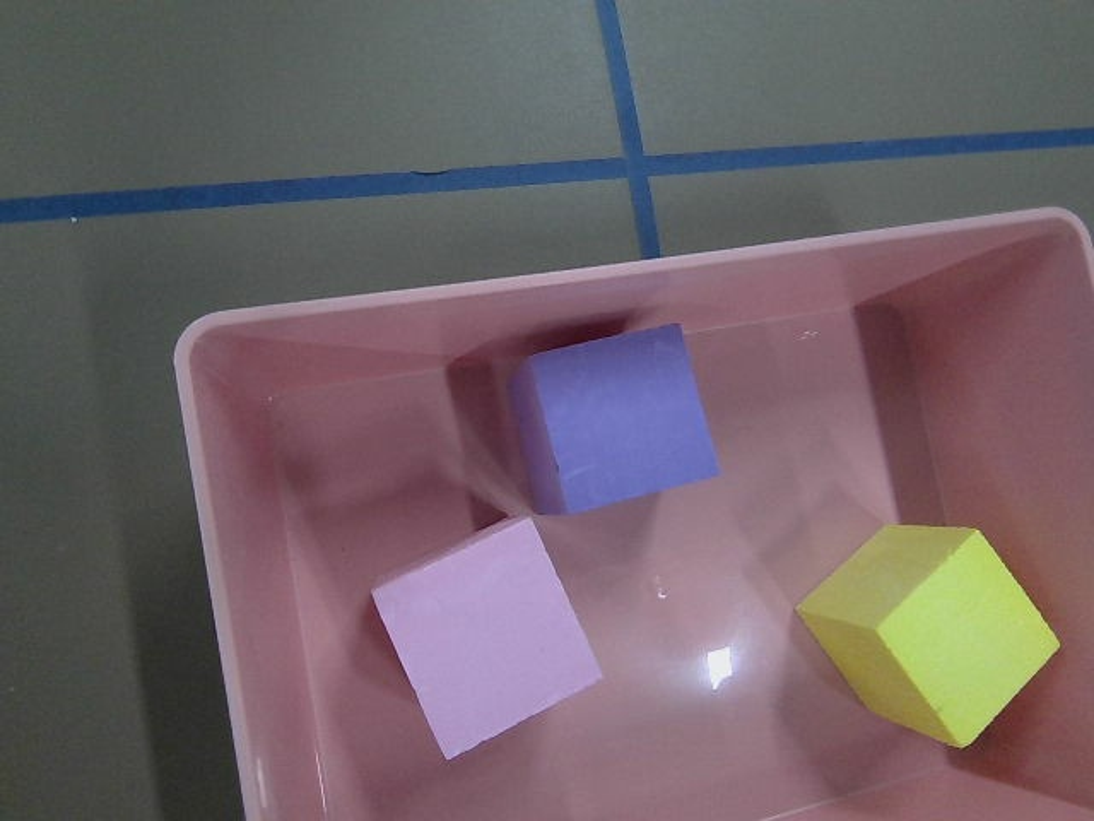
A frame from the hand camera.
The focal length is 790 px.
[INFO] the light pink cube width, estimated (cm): 6
